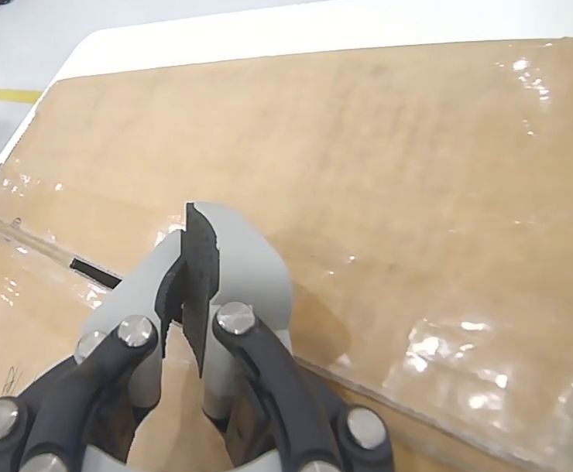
Prompt: What's the 3D distance the point at column 410, row 15 to the point at column 17, row 198, in cm? A rough figure will do.
Response: About 37cm

Prompt: depth check: the point at column 516, row 16 vs the point at column 144, row 343, which is farther
Response: The point at column 516, row 16

Prompt: Does the camera see the point at column 247, row 288 at a greater distance than the point at column 17, row 198?
Response: Nope

Prompt: The point at column 266, row 307 or the point at column 410, row 15: which one is nearer the camera?
Response: The point at column 266, row 307

Prompt: From the camera, how far is the point at column 478, row 5, in cm? A rough figure will do.
Response: About 35cm

Prompt: What is the true 3D distance from the point at column 516, row 16 to the point at column 478, row 5, in cm? A rough figure will do.
Response: About 3cm

Prompt: I want to know how far the point at column 247, row 288 is from the point at column 144, row 343. In cm, please. A rough figure will do.
Response: About 3cm

